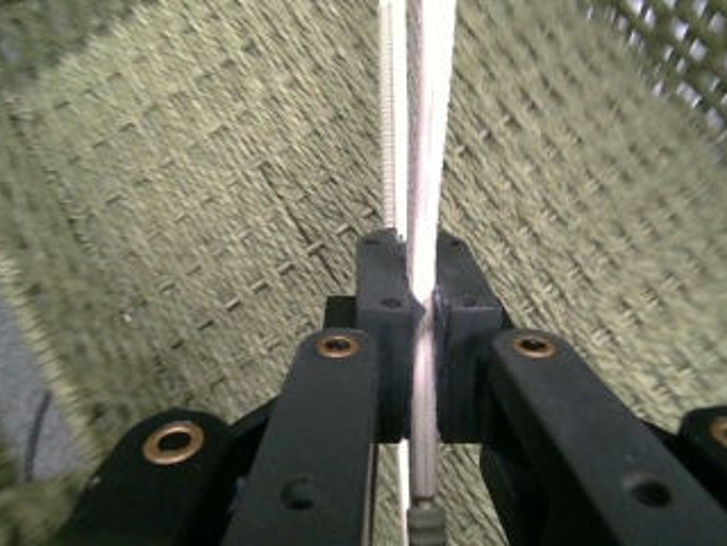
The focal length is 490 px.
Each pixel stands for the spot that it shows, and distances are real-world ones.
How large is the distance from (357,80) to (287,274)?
0.307ft

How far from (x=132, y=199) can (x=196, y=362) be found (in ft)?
0.25

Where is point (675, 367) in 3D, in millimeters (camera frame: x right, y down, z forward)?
(122, 37, 189)

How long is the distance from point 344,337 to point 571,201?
16.0 centimetres

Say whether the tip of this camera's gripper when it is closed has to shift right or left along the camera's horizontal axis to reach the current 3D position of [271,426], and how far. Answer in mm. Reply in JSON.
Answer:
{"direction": "left", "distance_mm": 25}

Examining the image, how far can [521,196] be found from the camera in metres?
0.20

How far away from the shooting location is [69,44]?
23.1cm

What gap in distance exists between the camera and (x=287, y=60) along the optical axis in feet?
0.74

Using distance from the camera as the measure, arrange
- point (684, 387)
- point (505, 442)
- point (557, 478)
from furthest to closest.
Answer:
point (684, 387), point (505, 442), point (557, 478)

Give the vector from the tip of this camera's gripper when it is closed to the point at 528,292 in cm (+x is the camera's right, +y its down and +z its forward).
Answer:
(5.3, 0.1, 8.5)

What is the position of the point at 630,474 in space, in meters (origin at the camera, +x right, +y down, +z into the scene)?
(0.029, 0.022, 0.053)

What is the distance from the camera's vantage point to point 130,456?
59 mm

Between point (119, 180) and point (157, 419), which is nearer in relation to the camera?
point (157, 419)

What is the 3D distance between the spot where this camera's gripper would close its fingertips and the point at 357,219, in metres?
0.10

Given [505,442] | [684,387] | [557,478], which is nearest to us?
[557,478]

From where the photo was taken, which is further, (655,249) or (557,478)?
(655,249)

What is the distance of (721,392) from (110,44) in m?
0.30

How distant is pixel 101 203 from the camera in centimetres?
21.5

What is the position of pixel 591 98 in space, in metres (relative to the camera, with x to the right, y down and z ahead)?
(0.101, -0.077, 0.214)

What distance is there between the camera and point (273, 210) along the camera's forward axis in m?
0.21

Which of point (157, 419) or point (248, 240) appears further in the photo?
point (248, 240)

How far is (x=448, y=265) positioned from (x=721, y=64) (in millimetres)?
175

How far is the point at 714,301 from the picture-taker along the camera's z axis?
193 mm

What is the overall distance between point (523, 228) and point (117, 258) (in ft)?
0.56

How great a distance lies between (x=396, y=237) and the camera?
0.391ft

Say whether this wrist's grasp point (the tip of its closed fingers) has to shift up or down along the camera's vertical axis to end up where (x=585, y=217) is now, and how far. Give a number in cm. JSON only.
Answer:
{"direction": "up", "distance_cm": 3.0}

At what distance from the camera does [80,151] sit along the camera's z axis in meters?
0.22
